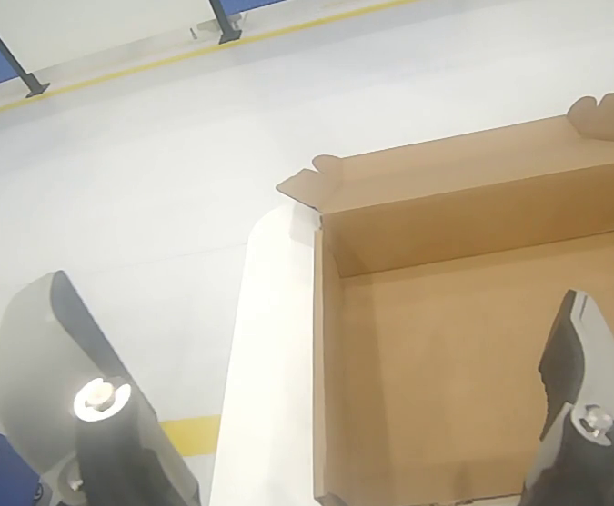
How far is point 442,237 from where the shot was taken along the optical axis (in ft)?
1.25

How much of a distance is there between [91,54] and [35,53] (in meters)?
0.39

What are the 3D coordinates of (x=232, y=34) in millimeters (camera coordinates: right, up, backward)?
(-491, 1449, -2982)

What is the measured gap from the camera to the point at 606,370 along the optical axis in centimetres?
8.4

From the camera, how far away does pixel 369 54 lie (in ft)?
7.65

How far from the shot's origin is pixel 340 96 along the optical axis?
2112 millimetres

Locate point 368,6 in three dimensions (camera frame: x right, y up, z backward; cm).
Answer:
(39.2, 156.6, -277.9)

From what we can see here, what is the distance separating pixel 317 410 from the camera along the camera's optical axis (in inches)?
10.45

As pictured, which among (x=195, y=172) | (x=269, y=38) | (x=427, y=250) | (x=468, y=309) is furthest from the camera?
(x=269, y=38)

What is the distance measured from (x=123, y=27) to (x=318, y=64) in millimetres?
1492

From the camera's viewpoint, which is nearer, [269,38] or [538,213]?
[538,213]

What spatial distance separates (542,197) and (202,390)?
114.2 cm

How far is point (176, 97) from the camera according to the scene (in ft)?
8.62

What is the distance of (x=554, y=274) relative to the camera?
350 mm

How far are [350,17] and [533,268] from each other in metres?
2.80

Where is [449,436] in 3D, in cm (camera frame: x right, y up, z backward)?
(9.9, -12.8, -28.6)

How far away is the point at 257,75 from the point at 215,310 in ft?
5.24

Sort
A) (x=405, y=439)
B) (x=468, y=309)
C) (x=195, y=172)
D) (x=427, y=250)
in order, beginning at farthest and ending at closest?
1. (x=195, y=172)
2. (x=427, y=250)
3. (x=468, y=309)
4. (x=405, y=439)

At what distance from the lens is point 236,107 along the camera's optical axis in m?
2.34

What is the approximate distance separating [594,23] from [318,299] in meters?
2.41

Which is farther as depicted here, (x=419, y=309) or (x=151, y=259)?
(x=151, y=259)

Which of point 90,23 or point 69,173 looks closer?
point 69,173

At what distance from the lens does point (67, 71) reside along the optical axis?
3.30 m
